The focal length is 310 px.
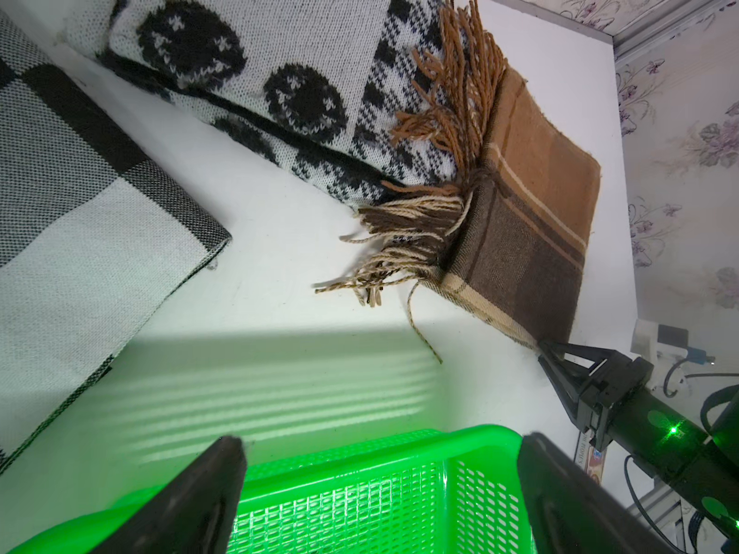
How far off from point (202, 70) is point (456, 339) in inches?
12.72

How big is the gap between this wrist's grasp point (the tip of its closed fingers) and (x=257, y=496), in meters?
0.125

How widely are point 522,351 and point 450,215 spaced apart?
20.4 cm

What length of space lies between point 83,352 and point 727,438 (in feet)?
1.559

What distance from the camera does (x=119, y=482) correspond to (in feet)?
0.775

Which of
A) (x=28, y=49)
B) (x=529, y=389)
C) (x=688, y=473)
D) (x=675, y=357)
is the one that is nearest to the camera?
(x=28, y=49)

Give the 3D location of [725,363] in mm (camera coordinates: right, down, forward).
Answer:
(573, 131, 468)

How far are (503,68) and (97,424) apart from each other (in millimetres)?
490

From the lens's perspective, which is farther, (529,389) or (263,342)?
(529,389)

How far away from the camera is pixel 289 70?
0.797 ft

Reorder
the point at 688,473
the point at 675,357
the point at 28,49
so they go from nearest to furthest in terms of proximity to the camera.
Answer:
the point at 28,49, the point at 688,473, the point at 675,357

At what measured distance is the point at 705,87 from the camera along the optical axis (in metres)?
0.458

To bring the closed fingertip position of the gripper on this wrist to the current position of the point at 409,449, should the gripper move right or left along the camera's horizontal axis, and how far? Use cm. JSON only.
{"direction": "right", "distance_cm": 2.5}

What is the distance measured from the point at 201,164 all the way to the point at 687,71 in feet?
2.384

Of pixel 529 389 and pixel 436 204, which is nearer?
pixel 436 204

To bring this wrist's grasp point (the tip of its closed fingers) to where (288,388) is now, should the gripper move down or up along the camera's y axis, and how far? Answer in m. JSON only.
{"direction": "down", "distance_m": 0.043}

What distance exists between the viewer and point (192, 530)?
0.074 metres

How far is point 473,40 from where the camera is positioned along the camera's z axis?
1.023ft

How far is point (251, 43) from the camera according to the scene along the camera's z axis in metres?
0.234

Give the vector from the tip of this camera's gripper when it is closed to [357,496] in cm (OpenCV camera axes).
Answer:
(-1.6, 14.3, 19.8)

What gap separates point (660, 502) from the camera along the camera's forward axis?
0.509m

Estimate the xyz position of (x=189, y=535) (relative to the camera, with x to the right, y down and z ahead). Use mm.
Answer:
(-40, 54, 72)

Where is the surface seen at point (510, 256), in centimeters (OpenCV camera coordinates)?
(16.5, -2.2, 35.2)

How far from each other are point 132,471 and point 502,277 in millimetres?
368

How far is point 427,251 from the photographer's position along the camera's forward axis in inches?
12.30

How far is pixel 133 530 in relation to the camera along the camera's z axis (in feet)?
0.203

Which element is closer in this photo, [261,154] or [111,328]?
[111,328]
